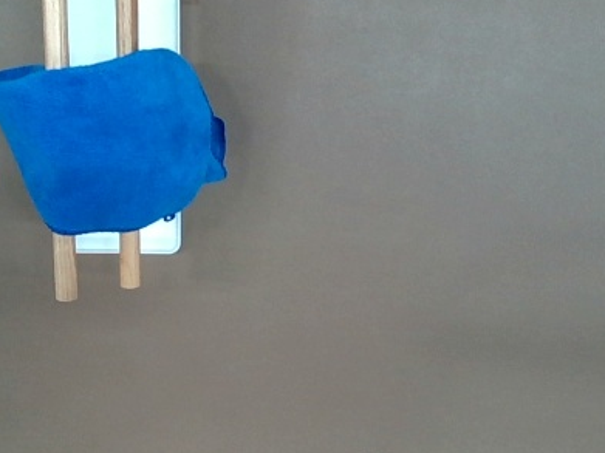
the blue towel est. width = 4 inches
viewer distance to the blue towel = 15 inches
